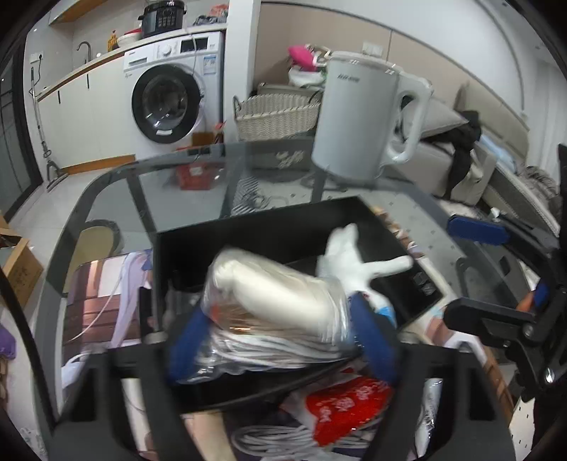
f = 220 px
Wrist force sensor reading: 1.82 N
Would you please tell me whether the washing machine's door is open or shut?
It is shut.
Estimate the distance from the camera to the point at <273, 294>. I need it in centimeters.
approximately 10.1cm
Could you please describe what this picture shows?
A robot's gripper holds a clear plastic bag with pale contents over an open black box on a glass table, with a washing machine, a basket and a sofa in the background.
how far away is the black box at <248, 222> from the camera in this shot
I need it in centimeters.
approximately 16.6cm
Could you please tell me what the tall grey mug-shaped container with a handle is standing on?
It is standing on the glass-topped table, behind the black box.
Estimate depth: the spot at <273, 156>. I need it in centimeters.
approximately 42.2cm
From the camera's viewpoint, is the red packet at <347, 408> closer in than the white plush toy at <347, 262>? (Y/N)
Y
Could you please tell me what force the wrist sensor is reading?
The wrist force sensor is reading 1.82 N.
